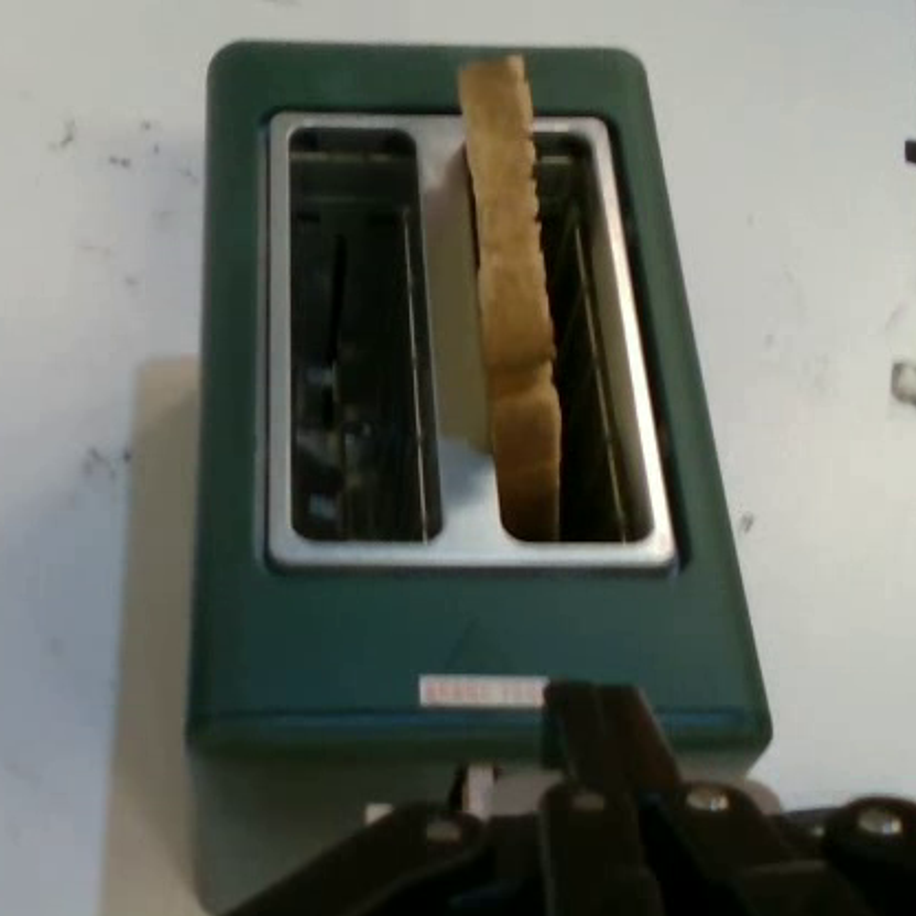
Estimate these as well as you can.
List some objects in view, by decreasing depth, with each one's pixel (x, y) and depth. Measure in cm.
1. green toaster: [362, 591], 28.7 cm
2. bread slice: [516, 324], 28.3 cm

